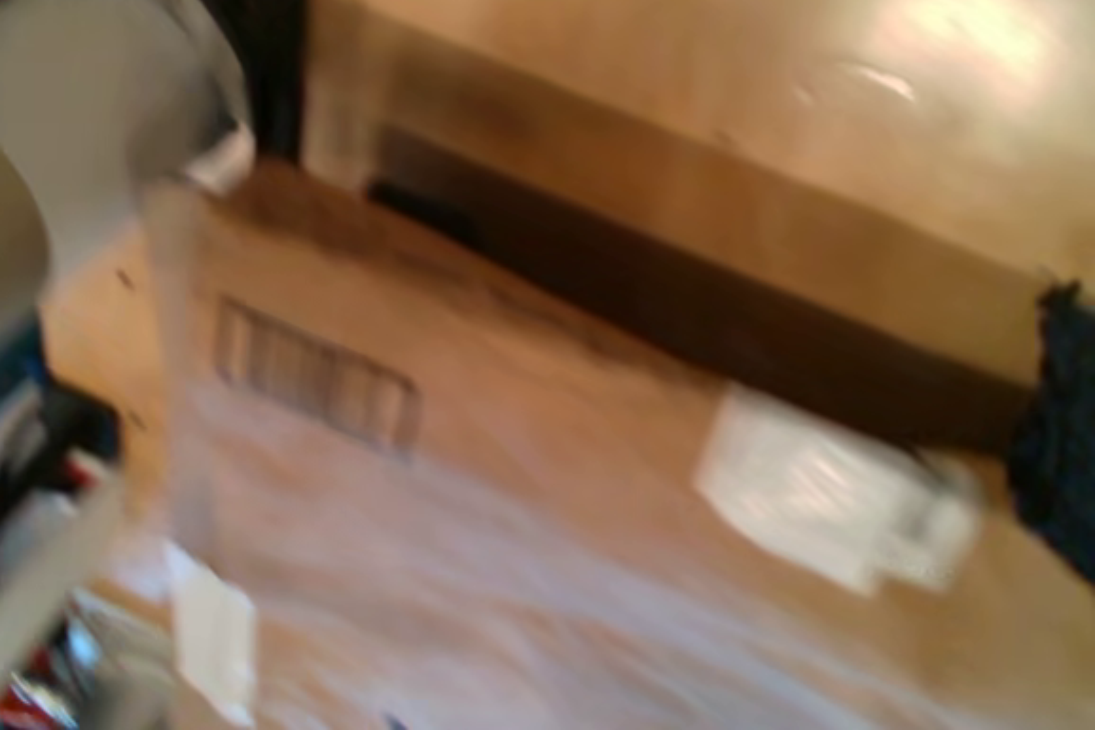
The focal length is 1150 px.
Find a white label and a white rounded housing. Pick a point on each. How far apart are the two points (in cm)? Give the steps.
White label: pixel (821, 492), depth ≈ 36.8 cm
White rounded housing: pixel (35, 143), depth ≈ 38.5 cm
Gap across the image ≈ 27.9 cm
Depth gap = 38.5 − 36.8 = 1.7 cm
Distance = √(gap across the image² + depth gap²) = √(27.9² + 1.7²) = 28.0 cm
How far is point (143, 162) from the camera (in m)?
0.427
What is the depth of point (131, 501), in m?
0.687
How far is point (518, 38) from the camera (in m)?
0.419
